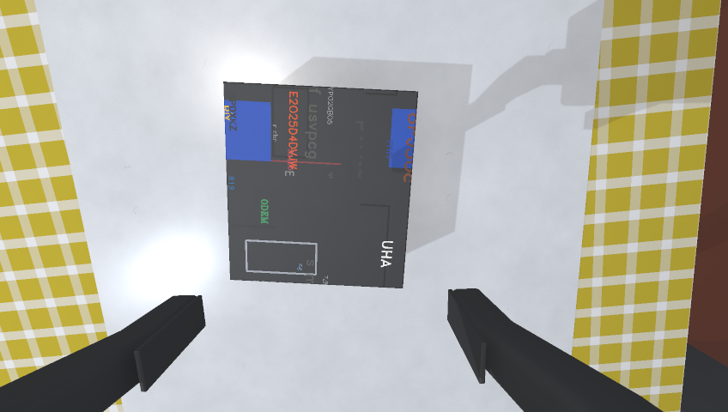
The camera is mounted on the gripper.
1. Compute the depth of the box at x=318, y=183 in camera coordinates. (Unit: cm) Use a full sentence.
Looking through the camera, the box at x=318, y=183 is about 18.7cm away.
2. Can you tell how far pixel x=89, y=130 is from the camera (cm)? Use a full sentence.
From where the picture was taken, pixel x=89, y=130 is about 23.9cm away.
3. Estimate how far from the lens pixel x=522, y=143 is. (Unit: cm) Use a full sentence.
From the viewpoint of this photo, pixel x=522, y=143 is 23.7cm away.
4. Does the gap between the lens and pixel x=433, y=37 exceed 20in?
no
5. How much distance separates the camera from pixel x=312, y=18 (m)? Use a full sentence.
The z-distance from the camera to pixel x=312, y=18 is 0.222m.
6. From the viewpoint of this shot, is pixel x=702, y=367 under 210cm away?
yes
